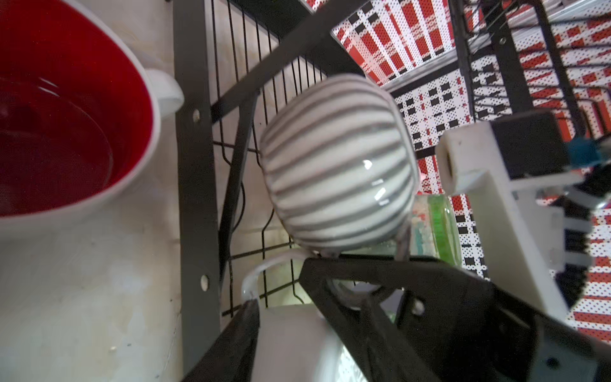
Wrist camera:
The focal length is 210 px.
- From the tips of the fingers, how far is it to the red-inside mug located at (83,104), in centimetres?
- Around 16.5 centimetres, I'd say.
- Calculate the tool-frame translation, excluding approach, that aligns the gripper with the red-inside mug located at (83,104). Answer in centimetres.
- Shift 13.0 centimetres to the left and 7.3 centimetres up.
